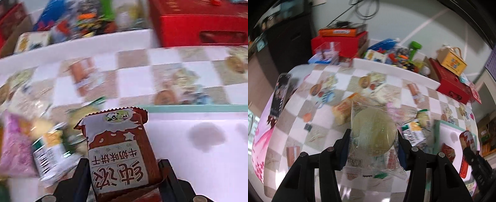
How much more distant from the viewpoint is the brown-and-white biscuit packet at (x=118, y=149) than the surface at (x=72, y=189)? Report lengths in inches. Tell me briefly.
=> Close to 1.1 inches.
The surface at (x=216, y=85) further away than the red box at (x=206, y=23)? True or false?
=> false
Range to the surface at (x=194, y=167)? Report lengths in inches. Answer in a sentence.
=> The camera is 8.9 inches from the surface at (x=194, y=167).
